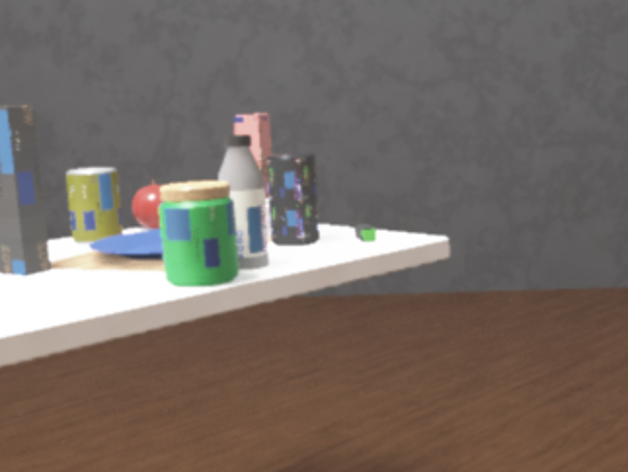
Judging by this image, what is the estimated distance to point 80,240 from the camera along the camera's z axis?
1195 mm

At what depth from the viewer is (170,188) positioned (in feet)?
2.738

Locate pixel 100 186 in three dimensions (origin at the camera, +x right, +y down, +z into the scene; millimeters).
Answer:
(-313, -73, 1184)

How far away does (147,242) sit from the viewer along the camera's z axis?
1.134m

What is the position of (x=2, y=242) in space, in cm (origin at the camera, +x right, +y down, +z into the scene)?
(-37.6, 0.8, 97.8)

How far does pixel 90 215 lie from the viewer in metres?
1.185

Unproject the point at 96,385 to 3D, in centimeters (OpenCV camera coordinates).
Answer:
(-68.3, 46.8, 253.1)

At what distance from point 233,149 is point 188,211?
125 millimetres

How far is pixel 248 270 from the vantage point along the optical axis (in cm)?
92.6

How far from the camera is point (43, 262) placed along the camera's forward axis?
984 mm

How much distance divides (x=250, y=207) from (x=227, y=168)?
52 mm

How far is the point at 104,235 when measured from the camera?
119.4cm

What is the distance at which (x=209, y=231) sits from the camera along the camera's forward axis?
0.833m

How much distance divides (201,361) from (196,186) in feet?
6.390

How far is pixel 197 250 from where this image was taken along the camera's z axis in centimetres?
83.2
